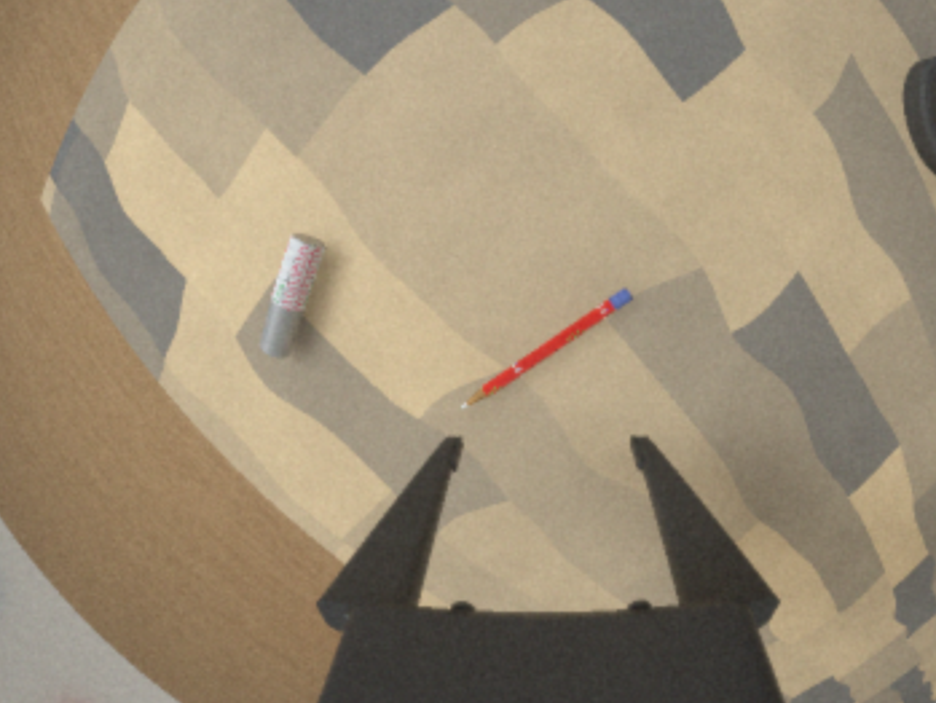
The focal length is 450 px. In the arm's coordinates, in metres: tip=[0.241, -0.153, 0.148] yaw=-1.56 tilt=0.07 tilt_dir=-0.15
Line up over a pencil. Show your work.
Pencil: at (551, 344)
Going straight down, the gripper lands at: (543, 362)
Gap right in the picture ≈ 0.004 m
Gap up in the picture ≈ 0.012 m
Picture right, in the arm's axes = (cos(yaw), sin(yaw)) = (cos(-1.56), sin(-1.56)) = (0.011, -1.000)
Picture up, in the arm's axes = (-sin(yaw), cos(yaw)) = (1.000, 0.011)
Move = gap right × picture right + gap up × picture up = 0.004 × (0.011, -1.000) + 0.012 × (1.000, 0.011) = (0.012, -0.004) m
Goal = tip + move = (0.241, -0.153) + (0.012, -0.004) = (0.253, -0.157) m
Distance to move = √(0.012² + (-0.004)²) = 0.013 m
Lined up before moving (within 0.02 m)? 0.013 < 0.02, so yes
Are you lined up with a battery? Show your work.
Battery: at (290, 293)
Going straight down, the gripper lands at: (543, 362)
Gap right in the picture ≈ -0.136 m
Gap up in the picture ≈ 0.045 m
Picture right, in the arm's axes = (cos(yaw), sin(yaw)) = (cos(-1.56), sin(-1.56)) = (0.011, -1.000)
Picture up, in the arm's axes = (-sin(yaw), cos(yaw)) = (1.000, 0.011)
Move = gap right × picture right + gap up × picture up = -0.136 × (0.011, -1.000) + 0.045 × (1.000, 0.011) = (0.044, 0.136) m
Goal = tip + move = (0.241, -0.153) + (0.044, 0.136) = (0.285, -0.017) m
Distance to move = √(0.044² + 0.136²) = 0.143 m
Lined up (within 0.02 m)? 0.143 ≥ 0.02, so no
